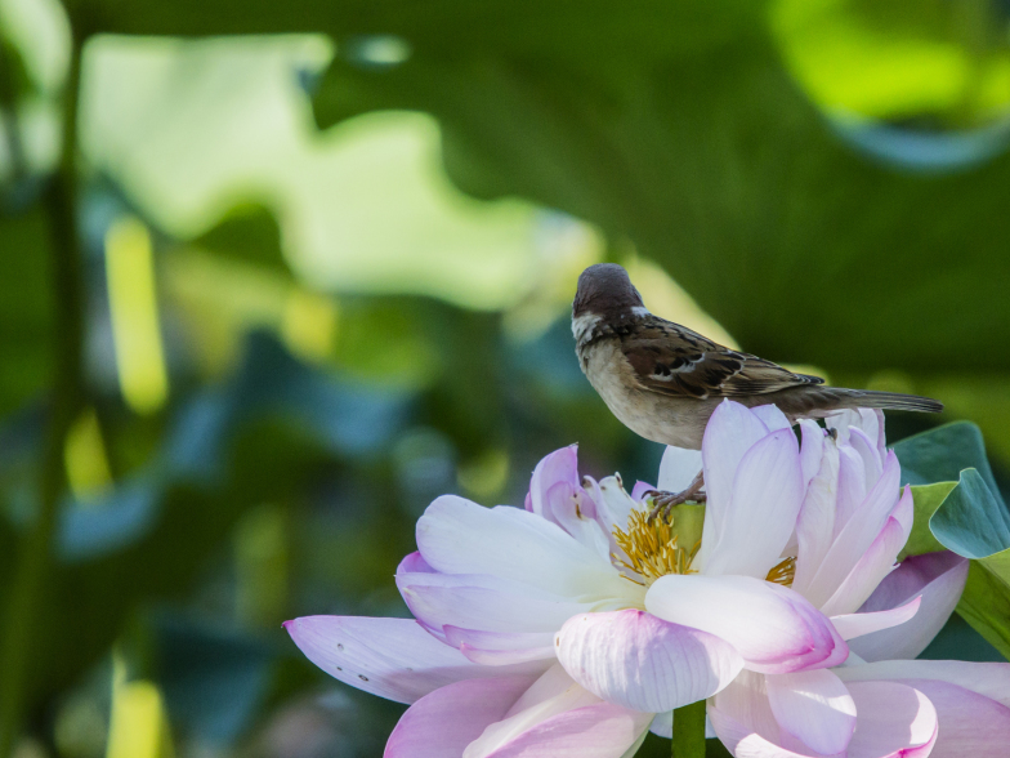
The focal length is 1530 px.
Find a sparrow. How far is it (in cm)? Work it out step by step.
Position in the image: (689, 371)
Edge pixels: (571, 329), (941, 410)
Size in pixels = √((941 - 571)² + (410 - 329)²) = 379 px
True size ≈ 13.8 cm
Distance = focal length × true size / size in pixels = 1530 × 13.8 / 379 = 55.7 cm
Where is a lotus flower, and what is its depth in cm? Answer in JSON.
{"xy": [689, 633], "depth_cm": 46.7}
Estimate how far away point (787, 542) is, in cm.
49.9
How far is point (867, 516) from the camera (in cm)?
49.3
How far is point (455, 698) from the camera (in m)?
0.514
